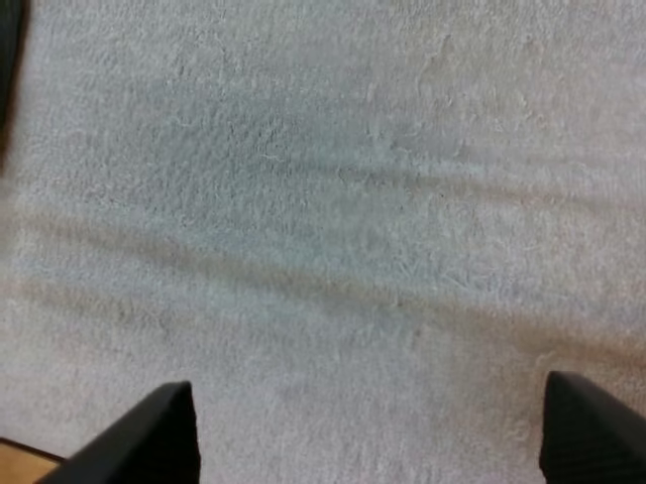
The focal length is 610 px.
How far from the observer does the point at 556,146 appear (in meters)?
0.32

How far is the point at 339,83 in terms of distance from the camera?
1.228 feet

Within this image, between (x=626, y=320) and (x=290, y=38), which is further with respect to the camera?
(x=290, y=38)

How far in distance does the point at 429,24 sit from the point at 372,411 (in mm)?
223

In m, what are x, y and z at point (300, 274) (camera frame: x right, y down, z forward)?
(-0.018, 0.014, 0.368)

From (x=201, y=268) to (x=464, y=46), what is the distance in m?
0.21

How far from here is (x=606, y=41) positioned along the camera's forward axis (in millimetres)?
321

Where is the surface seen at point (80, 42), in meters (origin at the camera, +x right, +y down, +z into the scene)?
(-0.184, -0.154, 0.457)

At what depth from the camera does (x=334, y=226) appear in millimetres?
363

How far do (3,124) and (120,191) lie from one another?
12.9 centimetres

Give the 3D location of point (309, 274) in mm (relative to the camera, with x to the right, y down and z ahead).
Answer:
(-13, 14, 366)

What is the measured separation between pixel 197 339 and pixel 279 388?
0.06 m

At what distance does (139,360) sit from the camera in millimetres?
399

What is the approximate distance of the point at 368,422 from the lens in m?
0.34

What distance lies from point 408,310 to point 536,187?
9.5 centimetres

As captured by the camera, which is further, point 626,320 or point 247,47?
point 247,47

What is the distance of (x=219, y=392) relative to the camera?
0.38 meters

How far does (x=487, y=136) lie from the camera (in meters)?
0.34

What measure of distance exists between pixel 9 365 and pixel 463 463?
31.7 cm

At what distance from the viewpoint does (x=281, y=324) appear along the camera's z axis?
36.8 centimetres

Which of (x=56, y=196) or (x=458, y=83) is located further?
(x=56, y=196)
